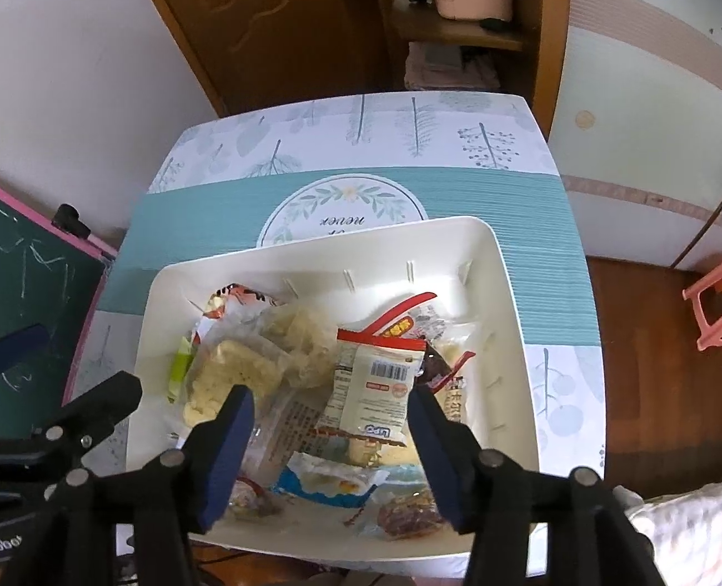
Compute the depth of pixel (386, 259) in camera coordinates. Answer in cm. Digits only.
29.7
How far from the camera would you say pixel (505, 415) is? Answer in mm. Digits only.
230
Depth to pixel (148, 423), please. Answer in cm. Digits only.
25.0
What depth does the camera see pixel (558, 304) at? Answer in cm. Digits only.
30.5
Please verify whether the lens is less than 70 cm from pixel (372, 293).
yes
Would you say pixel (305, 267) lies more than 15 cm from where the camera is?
yes
